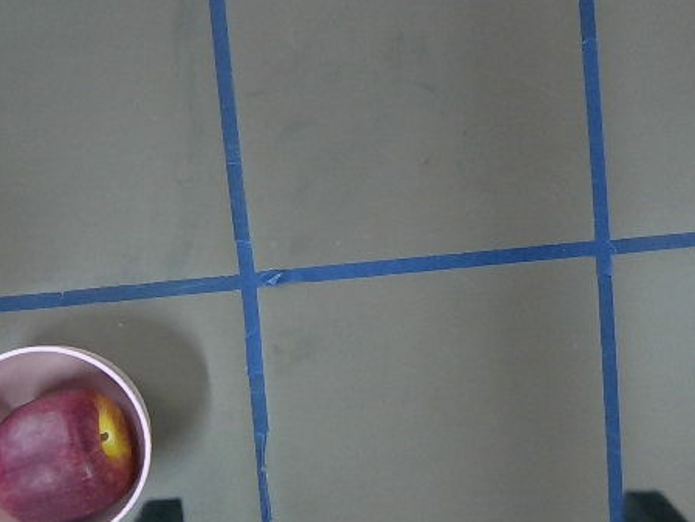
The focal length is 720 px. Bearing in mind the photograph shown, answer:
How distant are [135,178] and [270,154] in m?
0.087

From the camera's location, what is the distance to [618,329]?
0.485 metres

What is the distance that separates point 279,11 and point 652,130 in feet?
0.838

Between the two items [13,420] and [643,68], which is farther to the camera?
[643,68]

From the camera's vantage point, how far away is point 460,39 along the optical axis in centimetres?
46.1

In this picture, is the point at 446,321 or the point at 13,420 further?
the point at 446,321

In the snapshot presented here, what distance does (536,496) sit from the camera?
49.3cm

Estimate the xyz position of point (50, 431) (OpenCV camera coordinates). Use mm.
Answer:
(-168, 96, 405)

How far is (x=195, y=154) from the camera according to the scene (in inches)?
18.04

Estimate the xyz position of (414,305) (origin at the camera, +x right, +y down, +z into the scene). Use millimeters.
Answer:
(44, 30, 476)

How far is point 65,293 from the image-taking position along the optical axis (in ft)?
1.518

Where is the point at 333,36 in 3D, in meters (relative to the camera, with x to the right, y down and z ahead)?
(-0.009, -0.143, 0.456)

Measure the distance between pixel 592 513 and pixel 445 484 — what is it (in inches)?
4.13

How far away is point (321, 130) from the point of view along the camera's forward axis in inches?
18.17

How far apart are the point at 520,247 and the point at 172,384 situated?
24.7 cm

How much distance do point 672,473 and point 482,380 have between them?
0.492 ft

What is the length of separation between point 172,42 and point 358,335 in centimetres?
22.2

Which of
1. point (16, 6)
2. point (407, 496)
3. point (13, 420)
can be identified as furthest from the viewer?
point (407, 496)

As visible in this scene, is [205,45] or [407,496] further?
[407,496]

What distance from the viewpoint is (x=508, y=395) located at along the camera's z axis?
485mm

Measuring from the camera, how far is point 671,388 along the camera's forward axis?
49.1cm

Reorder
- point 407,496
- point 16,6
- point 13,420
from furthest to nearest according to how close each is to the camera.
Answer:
point 407,496 → point 16,6 → point 13,420

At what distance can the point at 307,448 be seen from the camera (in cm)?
48.1
